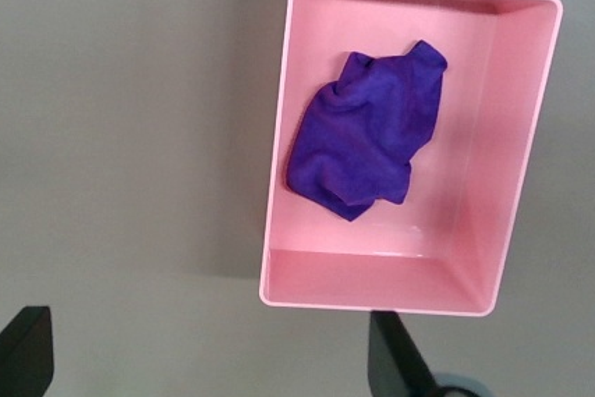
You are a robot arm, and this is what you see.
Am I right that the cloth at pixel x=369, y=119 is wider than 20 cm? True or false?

false

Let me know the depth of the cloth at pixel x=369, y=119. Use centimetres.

55.3 cm

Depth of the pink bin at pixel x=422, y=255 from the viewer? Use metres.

0.632 m

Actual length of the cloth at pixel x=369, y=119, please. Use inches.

7.1 in

